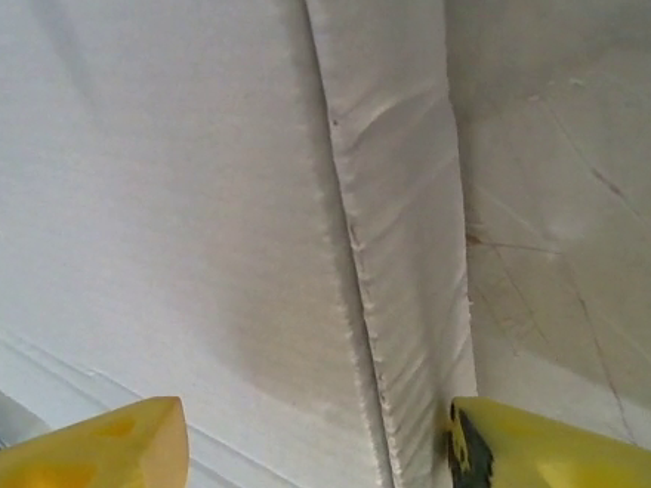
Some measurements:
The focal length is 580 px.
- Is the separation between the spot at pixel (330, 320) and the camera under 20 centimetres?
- yep
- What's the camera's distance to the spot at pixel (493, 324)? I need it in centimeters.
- 10.4 centimetres
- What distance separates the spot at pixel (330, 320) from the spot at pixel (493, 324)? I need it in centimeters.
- 3.3 centimetres
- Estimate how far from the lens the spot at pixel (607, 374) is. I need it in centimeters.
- 9.6 centimetres
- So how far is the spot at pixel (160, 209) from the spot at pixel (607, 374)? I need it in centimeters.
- 7.9 centimetres
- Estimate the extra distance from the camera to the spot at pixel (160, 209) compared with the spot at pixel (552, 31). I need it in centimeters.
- 2.6 centimetres
